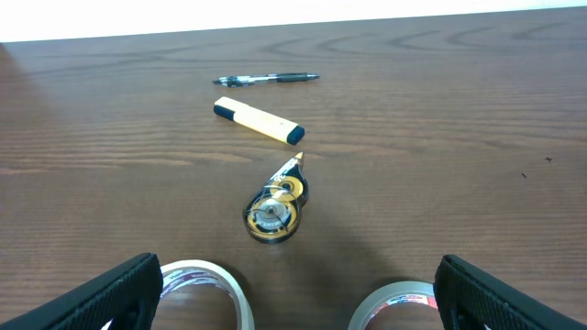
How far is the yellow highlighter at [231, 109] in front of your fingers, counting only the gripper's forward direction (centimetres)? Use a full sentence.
The fingertips would come level with the yellow highlighter at [231, 109] after a forward move of 26.8 cm.
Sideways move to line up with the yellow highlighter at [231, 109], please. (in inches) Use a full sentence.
The TCP must translate sideways to align with the yellow highlighter at [231, 109], by 2.9 in left.
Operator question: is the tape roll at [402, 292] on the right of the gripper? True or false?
true
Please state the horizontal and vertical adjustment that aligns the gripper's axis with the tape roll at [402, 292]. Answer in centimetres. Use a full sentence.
The sideways and vertical offset from the gripper's axis to the tape roll at [402, 292] is 7.3 cm right and 9.4 cm down.
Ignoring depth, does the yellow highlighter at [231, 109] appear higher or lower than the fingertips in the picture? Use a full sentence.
The yellow highlighter at [231, 109] is higher in the picture.
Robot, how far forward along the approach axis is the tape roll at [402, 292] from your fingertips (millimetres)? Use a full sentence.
The approach depth from the fingertips to the tape roll at [402, 292] is about 72 mm.
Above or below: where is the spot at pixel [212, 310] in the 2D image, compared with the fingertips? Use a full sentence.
In the 2D image, the spot at pixel [212, 310] is below the fingertips.
